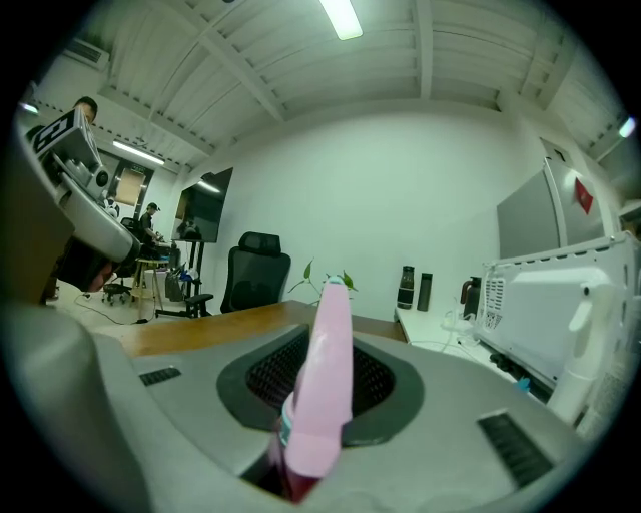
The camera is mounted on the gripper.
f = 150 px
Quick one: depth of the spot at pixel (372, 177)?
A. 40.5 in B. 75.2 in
A
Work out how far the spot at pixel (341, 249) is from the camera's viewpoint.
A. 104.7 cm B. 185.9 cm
A
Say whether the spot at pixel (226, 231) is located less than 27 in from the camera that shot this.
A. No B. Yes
A
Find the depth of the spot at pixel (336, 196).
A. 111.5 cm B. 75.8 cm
A
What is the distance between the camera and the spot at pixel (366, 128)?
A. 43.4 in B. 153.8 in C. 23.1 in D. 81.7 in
A
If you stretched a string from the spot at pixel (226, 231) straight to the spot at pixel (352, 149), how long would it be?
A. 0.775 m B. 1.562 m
B
